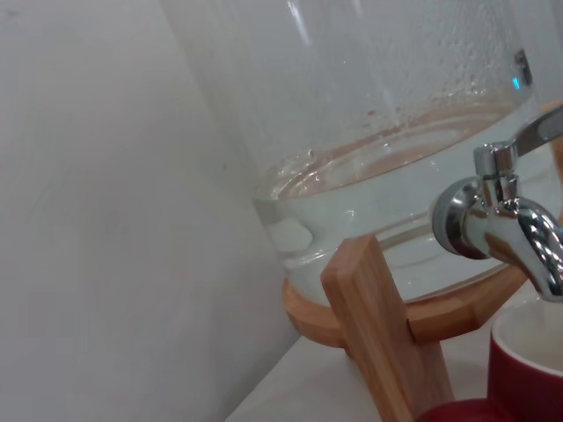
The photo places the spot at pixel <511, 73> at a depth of 9.1 in.
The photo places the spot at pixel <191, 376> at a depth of 15.5 in.
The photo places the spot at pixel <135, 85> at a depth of 15.1 in.
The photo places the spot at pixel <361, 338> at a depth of 8.1 in.
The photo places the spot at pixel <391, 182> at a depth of 8.8 in.
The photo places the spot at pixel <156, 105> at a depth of 15.6 in.
